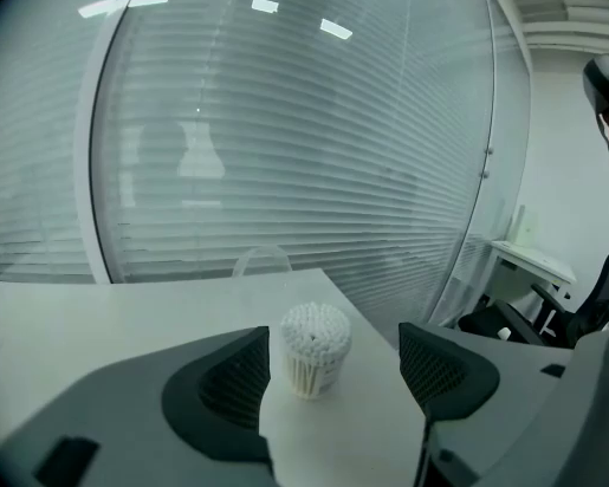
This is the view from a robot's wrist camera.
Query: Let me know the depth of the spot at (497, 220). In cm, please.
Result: Approximately 68.0 cm
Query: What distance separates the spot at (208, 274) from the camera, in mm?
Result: Approximately 288 mm
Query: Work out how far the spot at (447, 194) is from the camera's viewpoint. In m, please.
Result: Approximately 0.427 m
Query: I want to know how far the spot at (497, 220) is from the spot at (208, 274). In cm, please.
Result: Approximately 135.2 cm
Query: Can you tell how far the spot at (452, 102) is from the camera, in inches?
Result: Approximately 11.9 in
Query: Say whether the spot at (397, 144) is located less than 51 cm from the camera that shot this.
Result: Yes
